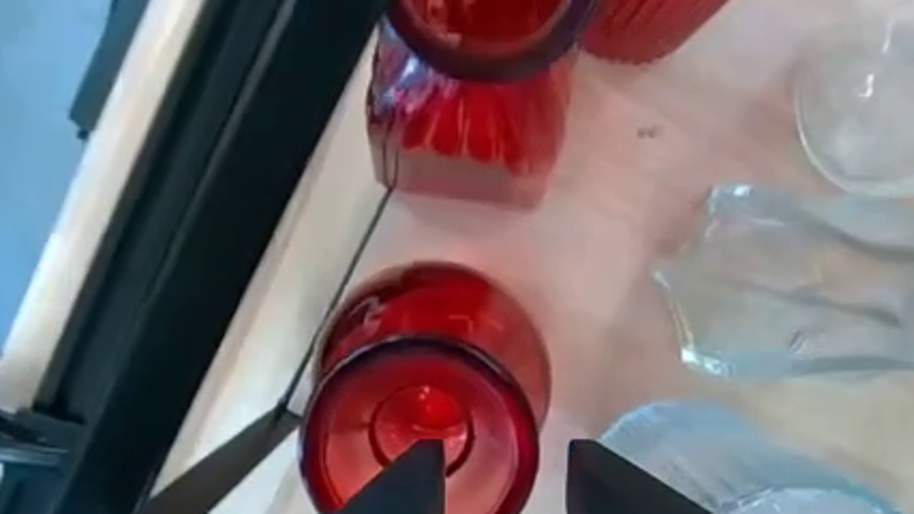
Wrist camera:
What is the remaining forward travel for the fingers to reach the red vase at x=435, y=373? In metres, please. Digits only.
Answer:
0.017
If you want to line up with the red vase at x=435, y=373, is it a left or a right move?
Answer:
left
